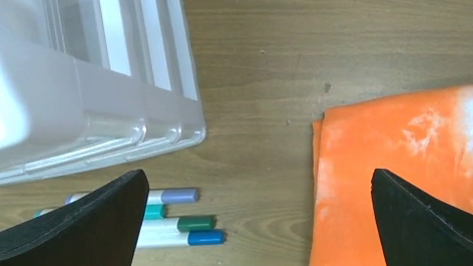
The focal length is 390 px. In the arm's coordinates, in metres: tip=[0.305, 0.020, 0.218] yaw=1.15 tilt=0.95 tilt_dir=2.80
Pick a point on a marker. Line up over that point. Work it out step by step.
Marker: at (173, 195)
Going straight down, the gripper lands at: (290, 165)
Offset right in the image: about -0.104 m
Offset up in the image: about -0.026 m
Image right, in the arm's axes = (cos(yaw), sin(yaw)) = (cos(1.15), sin(1.15)) = (0.408, 0.913)
Image up, in the arm's axes = (-sin(yaw), cos(yaw)) = (-0.913, 0.408)
Move = offset right * image right + offset up * image up = -0.104 * (0.408, 0.913) + (-0.026) * (-0.913, 0.408) = (-0.019, -0.106) m
New position = tip + move = (0.305, 0.020) + (-0.019, -0.106) = (0.286, -0.086) m
Length of the move = sqrt((-0.019)^2 + (-0.106)^2) = 0.108 m
Lined up before the move (within 0.02 m)? 0.108 >= 0.02, so no
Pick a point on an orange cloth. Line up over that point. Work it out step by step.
Orange cloth: at (467, 144)
Going straight down, the gripper lands at: (290, 165)
Offset right in the image: about 0.139 m
Offset up in the image: about 0.016 m
Image right, in the arm's axes = (cos(yaw), sin(yaw)) = (cos(1.15), sin(1.15)) = (0.408, 0.913)
Image up, in the arm's axes = (-sin(yaw), cos(yaw)) = (-0.913, 0.408)
Move = offset right * image right + offset up * image up = 0.139 * (0.408, 0.913) + 0.016 * (-0.913, 0.408) = (0.042, 0.133) m
New position = tip + move = (0.305, 0.020) + (0.042, 0.133) = (0.347, 0.153) m
Length of the move = sqrt(0.042^2 + 0.133^2) = 0.139 m
Lined up before the move (within 0.02 m)? 0.139 >= 0.02, so no
